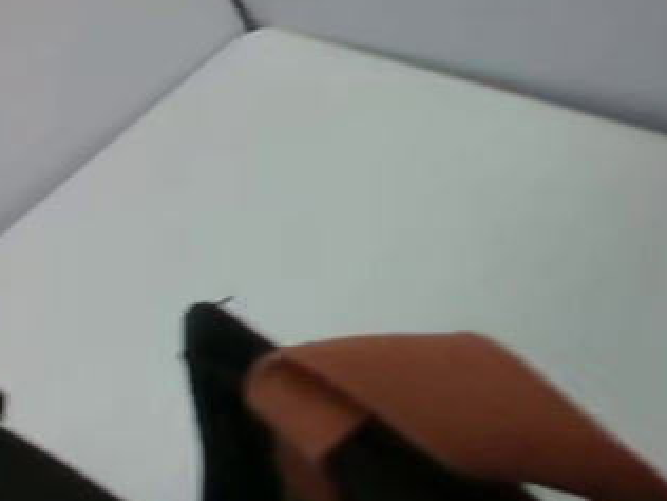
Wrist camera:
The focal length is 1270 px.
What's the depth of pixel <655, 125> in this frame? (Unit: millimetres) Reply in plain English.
The distance from the camera to pixel <655, 125> is 583 millimetres.
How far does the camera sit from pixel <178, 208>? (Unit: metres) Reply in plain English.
Pixel <178, 208> lies at roughly 0.709 metres from the camera.
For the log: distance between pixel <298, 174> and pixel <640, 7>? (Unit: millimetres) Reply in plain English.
Taking depth into account, pixel <298, 174> and pixel <640, 7> are 224 millimetres apart.
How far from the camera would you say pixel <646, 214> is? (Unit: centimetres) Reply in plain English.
The range from the camera to pixel <646, 214> is 53.9 centimetres.
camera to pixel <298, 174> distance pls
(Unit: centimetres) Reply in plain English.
From the lens, pixel <298, 174> is about 68.1 centimetres away.
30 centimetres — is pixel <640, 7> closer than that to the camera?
nope
